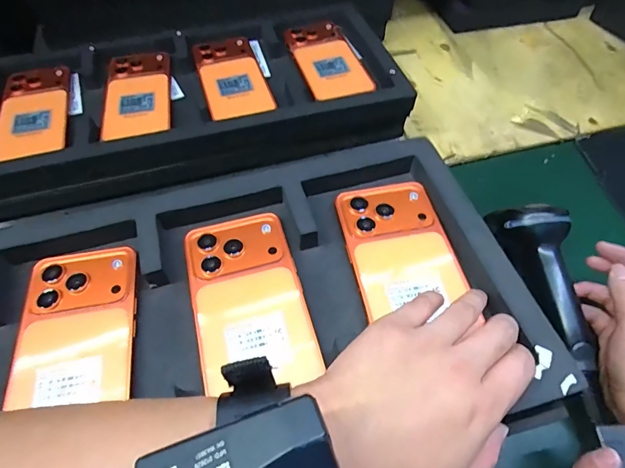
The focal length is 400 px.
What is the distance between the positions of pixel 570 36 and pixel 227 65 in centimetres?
55.3

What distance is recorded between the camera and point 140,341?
264 mm

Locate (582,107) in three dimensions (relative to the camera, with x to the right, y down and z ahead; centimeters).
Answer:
(36.6, -17.2, 56.0)

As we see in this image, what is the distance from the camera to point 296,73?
1.623 ft

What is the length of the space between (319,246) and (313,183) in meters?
0.052

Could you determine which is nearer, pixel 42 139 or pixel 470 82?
pixel 42 139

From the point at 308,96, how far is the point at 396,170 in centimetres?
17.3

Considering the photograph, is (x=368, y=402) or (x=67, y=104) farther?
(x=67, y=104)

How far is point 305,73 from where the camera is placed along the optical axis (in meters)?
0.488

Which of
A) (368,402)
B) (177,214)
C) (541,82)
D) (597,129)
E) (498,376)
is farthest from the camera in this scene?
(541,82)

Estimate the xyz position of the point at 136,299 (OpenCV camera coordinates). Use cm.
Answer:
(-12.6, 4.7, 27.7)

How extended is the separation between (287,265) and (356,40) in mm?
378

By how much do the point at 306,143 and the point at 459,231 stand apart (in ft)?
0.726

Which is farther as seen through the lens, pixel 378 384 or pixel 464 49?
pixel 464 49

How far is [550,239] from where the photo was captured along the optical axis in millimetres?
373

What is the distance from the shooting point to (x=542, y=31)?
26.26 inches

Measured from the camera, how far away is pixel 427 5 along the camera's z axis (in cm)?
70.2

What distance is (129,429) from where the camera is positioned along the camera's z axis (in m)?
0.179

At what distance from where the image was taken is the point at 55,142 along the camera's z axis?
416 millimetres

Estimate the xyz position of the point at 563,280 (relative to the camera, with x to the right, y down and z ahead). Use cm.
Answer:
(22.4, 4.2, 36.2)

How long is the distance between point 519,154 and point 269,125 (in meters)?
0.321

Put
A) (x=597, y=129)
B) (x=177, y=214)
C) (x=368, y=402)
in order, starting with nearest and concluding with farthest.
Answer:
(x=368, y=402)
(x=177, y=214)
(x=597, y=129)

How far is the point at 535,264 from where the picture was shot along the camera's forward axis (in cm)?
36.8
